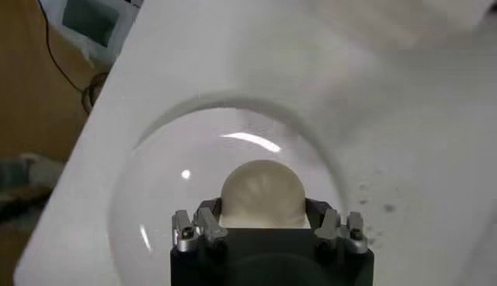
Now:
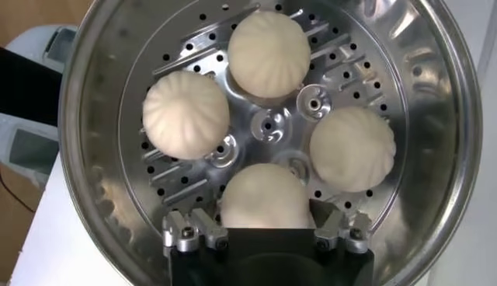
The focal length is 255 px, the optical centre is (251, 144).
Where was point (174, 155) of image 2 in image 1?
out of view
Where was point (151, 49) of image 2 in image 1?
out of view
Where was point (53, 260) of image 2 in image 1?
[162, 44]
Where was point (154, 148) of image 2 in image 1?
out of view
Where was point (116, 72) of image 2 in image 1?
out of view
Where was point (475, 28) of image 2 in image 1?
out of view
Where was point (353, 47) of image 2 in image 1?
out of view
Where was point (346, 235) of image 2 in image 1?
on the gripper
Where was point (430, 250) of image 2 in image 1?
out of view
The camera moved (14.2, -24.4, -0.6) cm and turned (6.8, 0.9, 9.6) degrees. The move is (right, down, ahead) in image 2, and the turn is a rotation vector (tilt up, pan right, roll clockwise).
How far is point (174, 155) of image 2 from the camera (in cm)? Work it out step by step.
In image 1: out of view, so can't triangulate
Depth by eye ≈ 21.7 cm
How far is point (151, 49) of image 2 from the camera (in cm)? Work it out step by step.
In image 1: out of view, so can't triangulate
Depth by eye ≈ 24.8 cm
